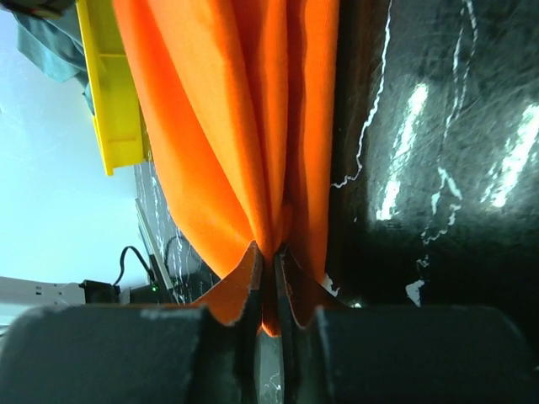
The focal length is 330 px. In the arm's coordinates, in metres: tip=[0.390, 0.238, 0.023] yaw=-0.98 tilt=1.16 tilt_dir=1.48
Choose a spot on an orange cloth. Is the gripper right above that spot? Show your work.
Orange cloth: pixel (234, 75)
Spot straight below the gripper: (295, 242)
Offset right in the image ≈ 0.007 m, after correcting for the viewing angle (in raw pixels, the point is left of the landing spot)
Offset up in the image ≈ 0.073 m
Image right, in the arm's axes = (cos(yaw), sin(yaw)) = (cos(-0.98), sin(-0.98)) = (0.557, -0.830)
Image up, in the arm's axes = (-sin(yaw), cos(yaw)) = (0.830, 0.557)
Move = offset right · image right + offset up · image up = 0.007 · (0.557, -0.830) + 0.073 · (0.830, 0.557) = (0.064, 0.035) m
Target = tip + move = (0.390, 0.238) + (0.064, 0.035) = (0.454, 0.273) m
Length of the move = √(0.064² + 0.035²) = 0.073 m
Lined up (within 0.02 m)? 0.073 ≥ 0.02, so no
